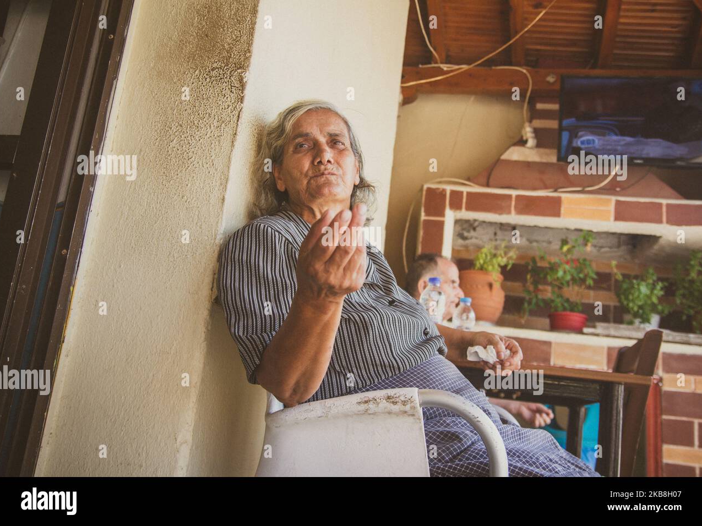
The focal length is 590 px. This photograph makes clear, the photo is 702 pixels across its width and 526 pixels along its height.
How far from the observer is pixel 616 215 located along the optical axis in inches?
135

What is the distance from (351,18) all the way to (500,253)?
6.44 ft

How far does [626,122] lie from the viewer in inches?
138

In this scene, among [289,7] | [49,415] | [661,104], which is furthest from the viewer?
[661,104]

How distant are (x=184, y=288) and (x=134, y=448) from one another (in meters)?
0.30

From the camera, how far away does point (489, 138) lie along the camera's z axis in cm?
400

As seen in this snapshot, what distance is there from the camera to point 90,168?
1.13 m

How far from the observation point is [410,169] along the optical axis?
4.06 m

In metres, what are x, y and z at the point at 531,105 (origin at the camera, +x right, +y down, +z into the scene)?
(1.19, -1.04, 3.90)

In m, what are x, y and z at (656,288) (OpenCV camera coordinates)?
(1.77, 0.15, 3.42)

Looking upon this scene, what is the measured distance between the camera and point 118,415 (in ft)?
3.52

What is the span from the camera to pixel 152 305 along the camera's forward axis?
1.11 meters

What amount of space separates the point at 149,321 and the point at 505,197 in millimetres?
2772

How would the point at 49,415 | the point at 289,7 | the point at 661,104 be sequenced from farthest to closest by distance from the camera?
the point at 661,104
the point at 289,7
the point at 49,415

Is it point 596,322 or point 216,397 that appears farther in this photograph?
point 596,322

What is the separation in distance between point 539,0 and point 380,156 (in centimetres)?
188

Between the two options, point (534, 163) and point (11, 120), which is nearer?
point (11, 120)

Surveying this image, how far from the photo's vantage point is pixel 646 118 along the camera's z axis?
11.4ft

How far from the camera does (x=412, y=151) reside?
4097 mm

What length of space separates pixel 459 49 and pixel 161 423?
3.54 meters

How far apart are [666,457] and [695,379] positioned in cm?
45

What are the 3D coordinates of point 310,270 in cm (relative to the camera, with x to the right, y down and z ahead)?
(-6, 1, 82)
